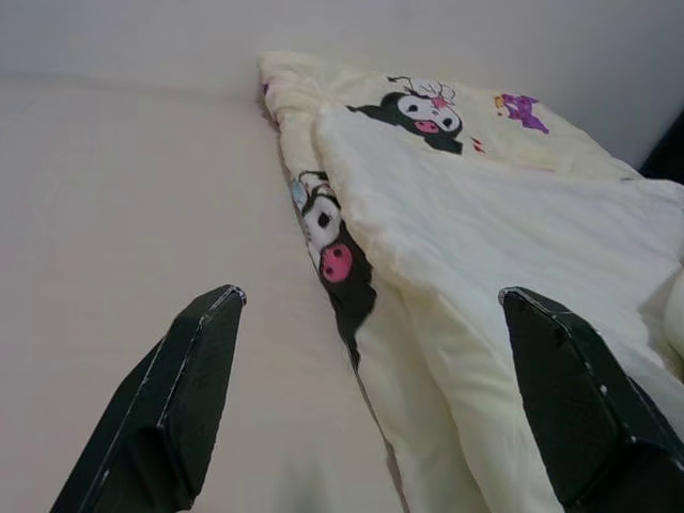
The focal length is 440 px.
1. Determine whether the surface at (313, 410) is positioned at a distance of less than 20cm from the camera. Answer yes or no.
No.
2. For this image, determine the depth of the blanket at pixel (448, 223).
Around 48.8cm.
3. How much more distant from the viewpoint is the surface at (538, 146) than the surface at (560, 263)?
Around 31.4cm.
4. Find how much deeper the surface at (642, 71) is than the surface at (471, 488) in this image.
Around 72.3cm.
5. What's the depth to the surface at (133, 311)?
Around 36.3cm.
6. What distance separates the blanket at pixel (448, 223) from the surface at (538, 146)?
Around 42.8cm.
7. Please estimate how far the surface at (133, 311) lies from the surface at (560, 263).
Around 43.8cm.
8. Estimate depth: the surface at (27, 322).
Around 33.5cm.
